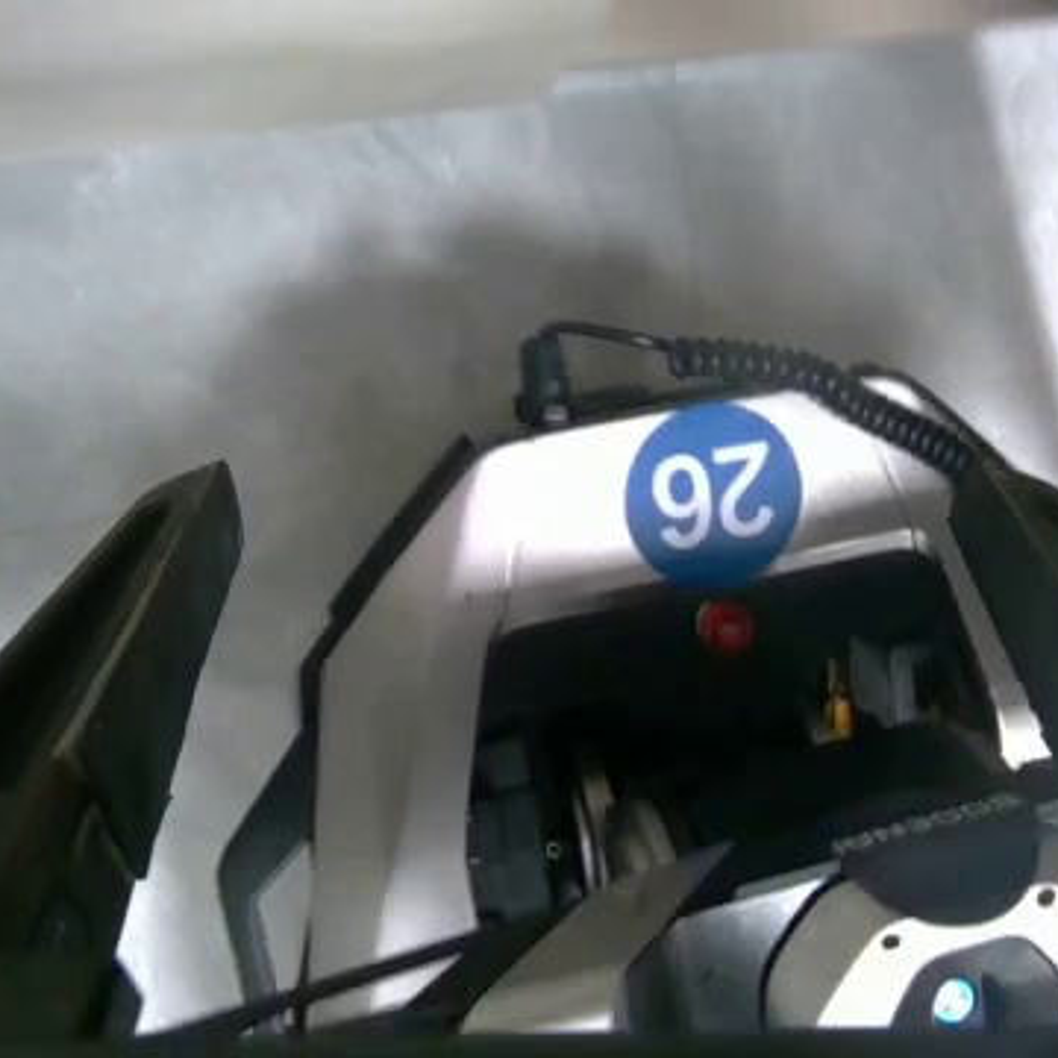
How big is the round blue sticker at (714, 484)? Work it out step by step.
Physical size: about 9.6 cm
Endpoints: (714, 404), (714, 586)
Size in the image = 586 - 404 = 182 px
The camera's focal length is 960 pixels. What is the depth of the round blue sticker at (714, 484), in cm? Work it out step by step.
Depth = focal length * physical size / size in the image = 960 * 9.6 / 182 = 50.6 cm
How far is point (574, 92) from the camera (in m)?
0.641
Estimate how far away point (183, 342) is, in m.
0.640
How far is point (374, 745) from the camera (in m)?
0.502
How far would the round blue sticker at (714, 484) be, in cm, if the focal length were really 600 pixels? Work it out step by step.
Depth = focal length * physical size / size in the image = 600 * 9.6 / 182 = 31.6 cm
